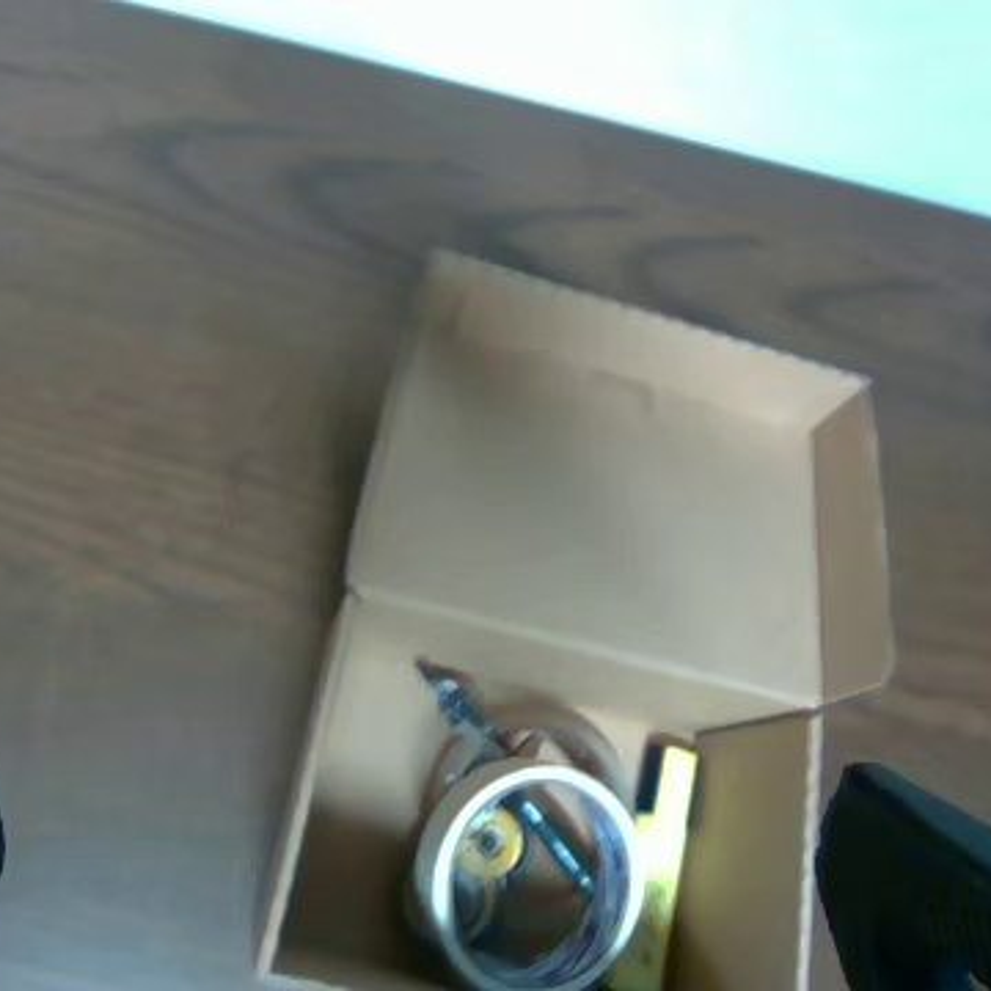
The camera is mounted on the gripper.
Along the tool axis, the tape roll seen at (612, 890) sits beyond the tool tip by 190 millimeters.
The Euclidean distance from the gripper fingertips to the yellow highlighter is 355 millimeters.
To aim directly at the tape roll seen at (612, 890), the end effector must shift, in its own camera frame, down.
To center on the tape roll seen at (612, 890), the arm must translate right.
